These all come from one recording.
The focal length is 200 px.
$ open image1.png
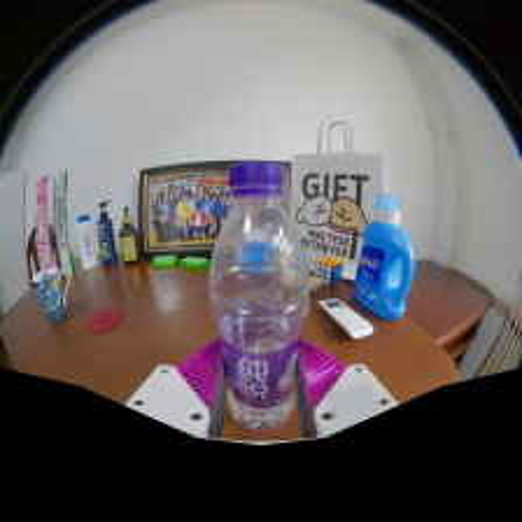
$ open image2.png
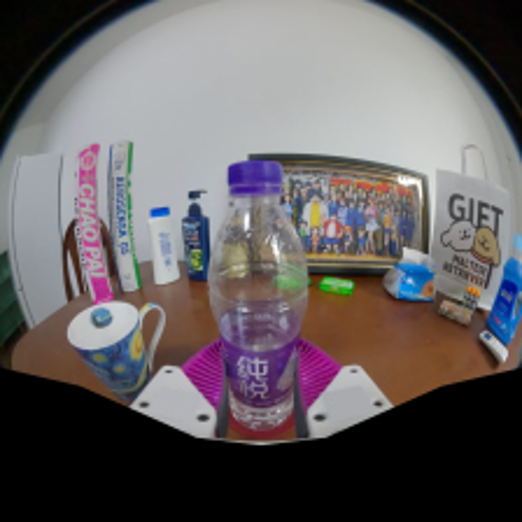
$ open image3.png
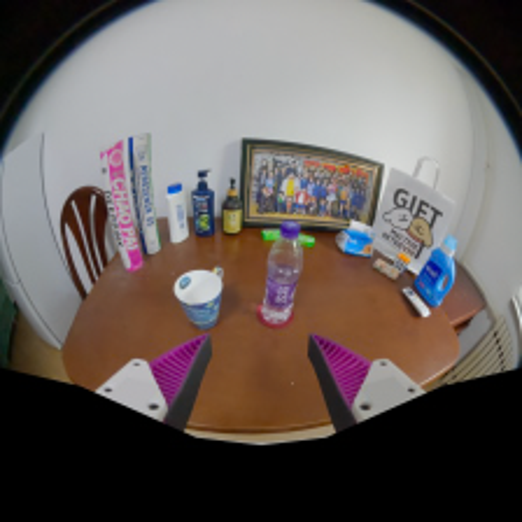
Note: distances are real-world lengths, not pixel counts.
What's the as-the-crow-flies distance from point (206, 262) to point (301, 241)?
0.341 m

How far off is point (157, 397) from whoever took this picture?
0.063 m

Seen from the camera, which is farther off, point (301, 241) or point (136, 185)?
point (301, 241)

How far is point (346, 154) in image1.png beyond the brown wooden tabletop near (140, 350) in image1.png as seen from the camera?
0.197 m

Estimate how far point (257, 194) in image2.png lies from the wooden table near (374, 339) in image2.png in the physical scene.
0.320 m

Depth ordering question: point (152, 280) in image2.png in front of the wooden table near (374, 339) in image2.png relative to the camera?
no

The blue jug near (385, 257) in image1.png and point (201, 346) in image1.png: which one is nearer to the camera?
point (201, 346) in image1.png

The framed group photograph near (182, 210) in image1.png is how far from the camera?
0.687 m

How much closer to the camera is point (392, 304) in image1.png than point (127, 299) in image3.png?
0.117 m

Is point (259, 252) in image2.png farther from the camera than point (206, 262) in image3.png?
no

